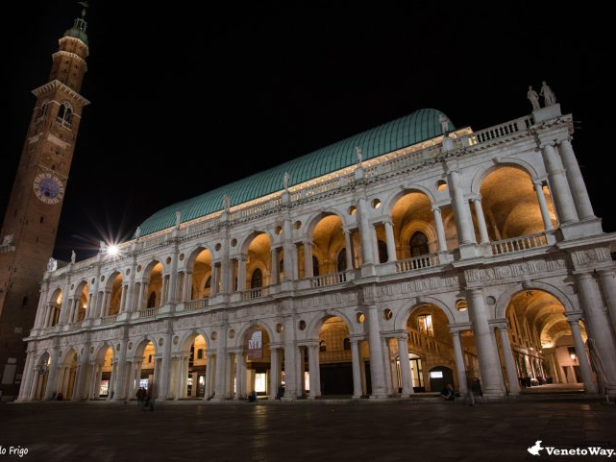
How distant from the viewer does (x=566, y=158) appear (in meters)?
20.5

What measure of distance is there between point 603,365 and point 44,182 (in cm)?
5740

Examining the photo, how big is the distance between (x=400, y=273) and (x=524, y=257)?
21.0ft

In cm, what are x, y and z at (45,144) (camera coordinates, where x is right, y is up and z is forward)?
(-3368, 1109, 5038)

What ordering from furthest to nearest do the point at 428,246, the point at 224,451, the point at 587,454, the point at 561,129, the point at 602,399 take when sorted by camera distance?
the point at 428,246 > the point at 561,129 > the point at 602,399 > the point at 224,451 > the point at 587,454

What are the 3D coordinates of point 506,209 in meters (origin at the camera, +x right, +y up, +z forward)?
(14.88, 1.58, 29.78)

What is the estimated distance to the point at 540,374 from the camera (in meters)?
42.4

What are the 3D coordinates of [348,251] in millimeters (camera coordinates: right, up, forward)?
(2679, -1348, 26360)

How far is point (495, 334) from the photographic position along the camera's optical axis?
2041 centimetres

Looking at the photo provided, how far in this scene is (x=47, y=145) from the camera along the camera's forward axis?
50596 millimetres

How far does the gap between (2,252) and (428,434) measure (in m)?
55.5

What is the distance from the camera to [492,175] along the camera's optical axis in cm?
2444

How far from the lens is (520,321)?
35.8 m

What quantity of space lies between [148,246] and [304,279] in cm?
1822

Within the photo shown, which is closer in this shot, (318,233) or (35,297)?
(318,233)

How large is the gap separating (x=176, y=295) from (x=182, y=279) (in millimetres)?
1570

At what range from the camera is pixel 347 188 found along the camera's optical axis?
89.4ft

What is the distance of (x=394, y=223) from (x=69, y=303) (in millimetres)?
36393

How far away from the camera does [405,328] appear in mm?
22594

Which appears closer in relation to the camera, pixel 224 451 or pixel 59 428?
pixel 224 451

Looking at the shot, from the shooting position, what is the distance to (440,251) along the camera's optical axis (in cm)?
2241

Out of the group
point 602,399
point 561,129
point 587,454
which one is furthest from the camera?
point 561,129

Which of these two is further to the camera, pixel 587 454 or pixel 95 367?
pixel 95 367
